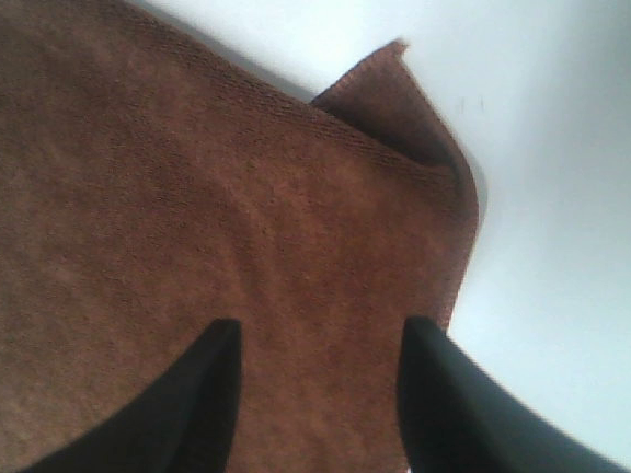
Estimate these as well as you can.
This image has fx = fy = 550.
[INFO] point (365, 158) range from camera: 199 mm
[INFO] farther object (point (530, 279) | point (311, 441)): Point (311, 441)
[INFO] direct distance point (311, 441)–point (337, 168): 121 mm
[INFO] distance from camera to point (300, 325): 228 mm
